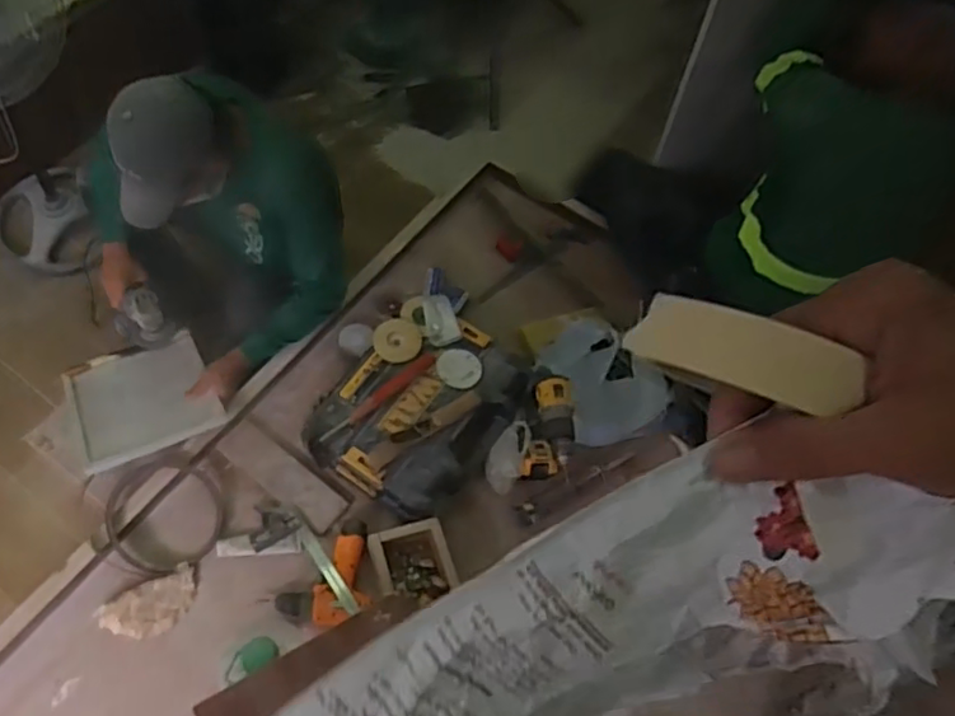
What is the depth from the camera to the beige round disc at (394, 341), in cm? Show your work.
Edge pixels: (372, 341), (423, 341)
Physical size across the line of sight: about 10.6 cm
Size in pixels = 423 - 372 = 51 px
Focal length: about 740 px
Distance from the camera = focal length * physical size / size in pixels = 740 * 10.6 / 51 = 153.8 cm
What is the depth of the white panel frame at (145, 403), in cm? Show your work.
Edge pixels: (81, 453), (221, 400)
Physical size across the line of sight: about 31.8 cm
Size in pixels = sqrt((221 - 81)^2 + (453 - 400)^2) = 150 px
Distance from the camera = focal length * physical size / size in pixels = 740 * 31.8 / 150 = 156.9 cm
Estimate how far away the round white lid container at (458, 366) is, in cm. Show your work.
Edge pixels: (434, 369), (483, 369)
Physical size across the line of sight: about 10.0 cm
Size in pixels = 483 - 434 = 49 px
Distance from the camera = focal length * physical size / size in pixels = 740 * 10.0 / 49 = 151.0 cm
